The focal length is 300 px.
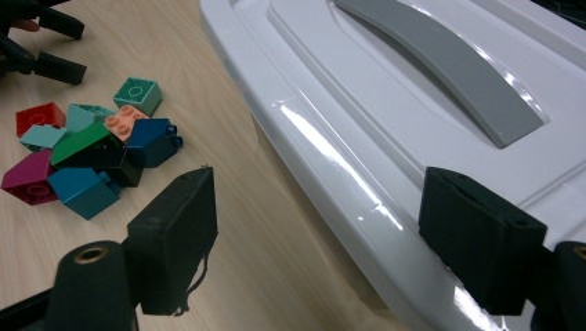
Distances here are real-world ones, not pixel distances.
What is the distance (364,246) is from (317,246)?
137mm

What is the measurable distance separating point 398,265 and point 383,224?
0.044ft

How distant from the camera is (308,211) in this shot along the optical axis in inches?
9.43

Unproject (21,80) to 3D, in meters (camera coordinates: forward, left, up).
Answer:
(0.327, 0.297, 0.093)

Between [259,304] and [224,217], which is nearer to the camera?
[259,304]

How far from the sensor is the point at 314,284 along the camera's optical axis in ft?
0.70

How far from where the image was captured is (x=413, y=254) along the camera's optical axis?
0.302ft

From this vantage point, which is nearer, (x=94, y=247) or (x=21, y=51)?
(x=94, y=247)

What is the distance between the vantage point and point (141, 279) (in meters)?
0.07

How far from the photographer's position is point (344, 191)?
10.6 cm

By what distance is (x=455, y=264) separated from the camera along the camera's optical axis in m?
0.08

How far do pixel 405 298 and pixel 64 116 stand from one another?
1.092ft

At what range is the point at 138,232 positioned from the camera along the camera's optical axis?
6.3 cm

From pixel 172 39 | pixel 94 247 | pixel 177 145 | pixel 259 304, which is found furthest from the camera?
pixel 172 39

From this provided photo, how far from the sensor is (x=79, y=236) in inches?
9.16

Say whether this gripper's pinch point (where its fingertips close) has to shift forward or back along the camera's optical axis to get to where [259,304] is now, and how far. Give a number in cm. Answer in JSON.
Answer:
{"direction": "forward", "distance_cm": 9.4}

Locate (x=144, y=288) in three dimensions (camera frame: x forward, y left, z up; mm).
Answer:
(66, 33, -28)

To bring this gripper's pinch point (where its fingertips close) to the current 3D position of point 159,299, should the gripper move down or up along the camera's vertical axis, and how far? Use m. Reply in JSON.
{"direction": "down", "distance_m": 0.024}

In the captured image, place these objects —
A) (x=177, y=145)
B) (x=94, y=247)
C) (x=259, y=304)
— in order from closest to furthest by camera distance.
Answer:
(x=94, y=247), (x=259, y=304), (x=177, y=145)

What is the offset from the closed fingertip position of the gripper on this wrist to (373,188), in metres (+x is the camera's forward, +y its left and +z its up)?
(-0.003, -0.021, -0.002)

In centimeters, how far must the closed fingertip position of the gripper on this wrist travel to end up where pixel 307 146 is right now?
1.6

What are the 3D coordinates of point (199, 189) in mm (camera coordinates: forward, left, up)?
(81, 25, -7)

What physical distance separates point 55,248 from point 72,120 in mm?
111

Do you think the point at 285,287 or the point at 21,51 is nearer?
the point at 285,287

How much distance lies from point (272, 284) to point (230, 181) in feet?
0.31

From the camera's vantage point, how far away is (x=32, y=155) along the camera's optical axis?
0.774 feet

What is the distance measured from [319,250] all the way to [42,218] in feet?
0.73
